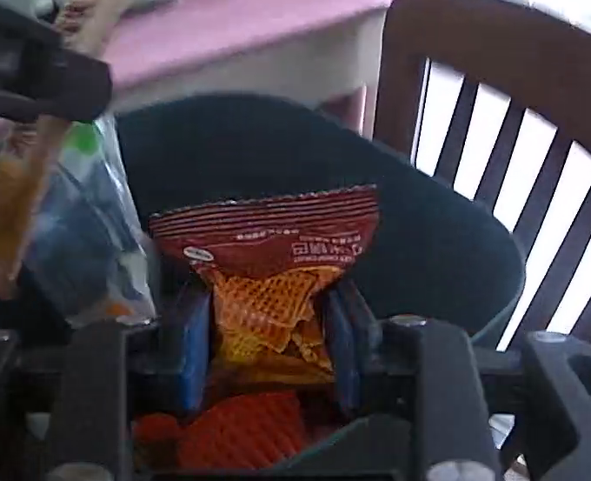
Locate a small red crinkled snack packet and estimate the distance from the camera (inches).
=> (270,246), 5.5 inches
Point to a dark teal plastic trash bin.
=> (470,246)
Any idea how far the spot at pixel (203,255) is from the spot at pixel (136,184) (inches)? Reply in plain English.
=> A string stretched from the spot at pixel (203,255) to the spot at pixel (136,184) would measure 9.3 inches.
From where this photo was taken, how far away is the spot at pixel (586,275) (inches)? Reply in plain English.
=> Looking through the camera, the spot at pixel (586,275) is about 18.2 inches away.
